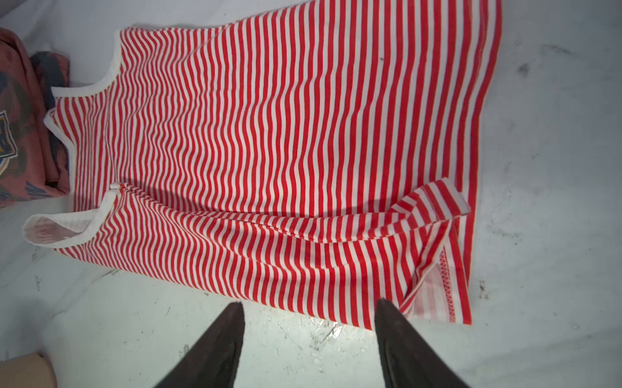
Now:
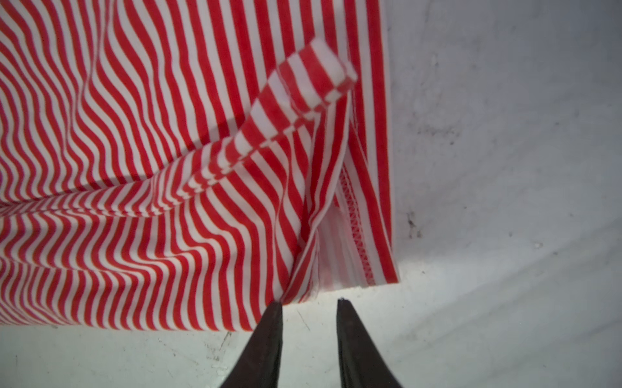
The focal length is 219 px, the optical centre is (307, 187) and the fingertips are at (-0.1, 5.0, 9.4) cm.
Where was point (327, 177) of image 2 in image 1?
[434, 246]
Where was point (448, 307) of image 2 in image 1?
[503, 356]
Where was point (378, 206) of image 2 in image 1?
[463, 271]
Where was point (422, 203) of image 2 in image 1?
[491, 276]
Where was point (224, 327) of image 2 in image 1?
[351, 322]
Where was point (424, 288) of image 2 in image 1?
[486, 336]
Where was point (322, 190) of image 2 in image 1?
[429, 252]
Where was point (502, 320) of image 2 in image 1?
[545, 378]
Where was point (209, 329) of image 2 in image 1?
[340, 321]
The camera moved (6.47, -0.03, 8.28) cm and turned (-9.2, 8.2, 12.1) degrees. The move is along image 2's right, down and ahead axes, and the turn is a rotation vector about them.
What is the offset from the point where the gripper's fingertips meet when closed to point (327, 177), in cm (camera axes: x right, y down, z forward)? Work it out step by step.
In image 1: (434, 246)
Lens distortion: small
Without the rotation = (434, 246) rotated by (9.2, -8.2, -12.1) degrees = (398, 185)
Disparity in x = 398 - 327 = 71 px
Pixels from centre = 398 - 307 = 91 px
Depth = (focal length × move right - pixels from centre × move ahead) / disparity = (219 × 6.47 - 91 × 8.28) / 71 = (1416.93 - 753.48) / 71 = 663.45 / 71 = 9.3 cm
Right of the camera = (x - centre x) × depth / focal length = (327 - 307) × 9.3 / 219 = 0.8 cm
Down from the camera = (y - centre y) × depth / focal length = (177 - 187) × 9.3 / 219 = -0.4 cm
From the fingertips = (right, down, depth) - fingertips = (0.8, -0.4, 9.3) - (-0.1, 5.0, 9.4) = (0.9, -5.4, -0.1) cm
Would the fingertips close on that exact spot? no
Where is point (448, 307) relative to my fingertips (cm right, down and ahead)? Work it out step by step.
In image 1: (503, 356)
Lens distortion: small, but non-square pixels can throw off triangulation
Estimated depth ≈ 11.3 cm
Right of the camera ≈ 7.3 cm
Down from the camera ≈ 5.8 cm
From the fingertips = (right, down, depth) - fingertips = (7.3, 5.8, 11.3) - (-0.1, 5.0, 9.4) = (7.4, 0.8, 1.9) cm
Would the fingertips close on that exact spot? no
